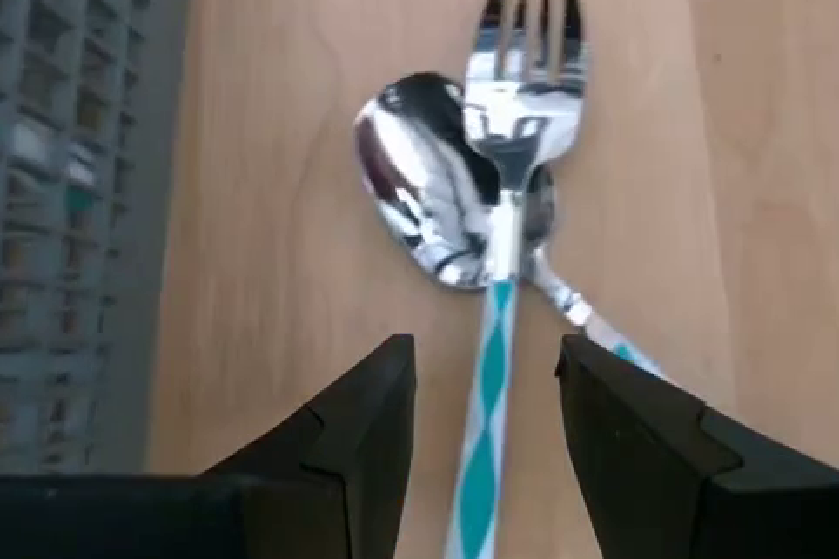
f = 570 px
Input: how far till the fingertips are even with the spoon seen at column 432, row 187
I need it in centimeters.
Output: 4.3 centimeters
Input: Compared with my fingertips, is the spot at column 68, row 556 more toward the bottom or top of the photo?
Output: bottom
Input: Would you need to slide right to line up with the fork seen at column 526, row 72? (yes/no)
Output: yes
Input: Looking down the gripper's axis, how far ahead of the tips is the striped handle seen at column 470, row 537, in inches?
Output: 0.2 inches
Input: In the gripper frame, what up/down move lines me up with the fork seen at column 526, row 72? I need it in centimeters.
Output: up 5.2 centimeters
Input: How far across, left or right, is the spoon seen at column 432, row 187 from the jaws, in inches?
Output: left 0.5 inches
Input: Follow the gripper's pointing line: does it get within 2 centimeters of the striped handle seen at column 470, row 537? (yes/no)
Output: no
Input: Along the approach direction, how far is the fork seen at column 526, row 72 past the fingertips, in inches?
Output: 2.0 inches
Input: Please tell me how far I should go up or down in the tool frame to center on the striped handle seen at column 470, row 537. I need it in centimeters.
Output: down 5.1 centimeters
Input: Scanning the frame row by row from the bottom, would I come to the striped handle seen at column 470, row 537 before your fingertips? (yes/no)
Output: yes
